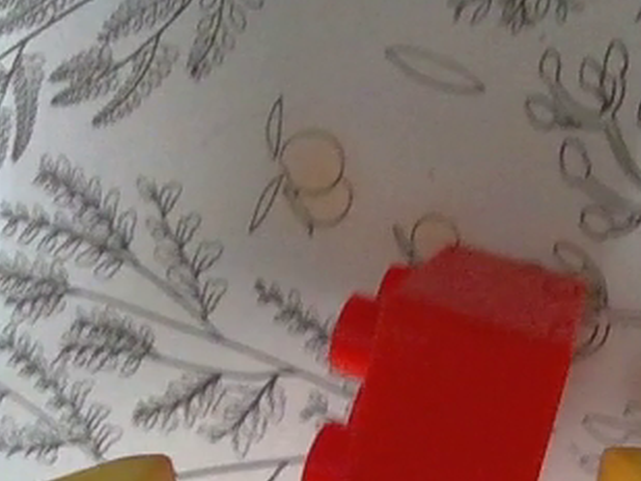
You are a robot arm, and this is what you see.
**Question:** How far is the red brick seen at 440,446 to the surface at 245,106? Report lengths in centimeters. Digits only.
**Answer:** 5.8

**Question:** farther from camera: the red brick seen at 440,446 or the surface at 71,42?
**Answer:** surface at 71,42

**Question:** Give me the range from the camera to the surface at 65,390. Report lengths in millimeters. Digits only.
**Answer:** 136

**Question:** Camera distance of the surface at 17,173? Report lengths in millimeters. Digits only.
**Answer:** 132

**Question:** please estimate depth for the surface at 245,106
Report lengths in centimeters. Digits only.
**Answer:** 11.6

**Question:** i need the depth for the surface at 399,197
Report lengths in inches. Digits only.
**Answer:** 4.4

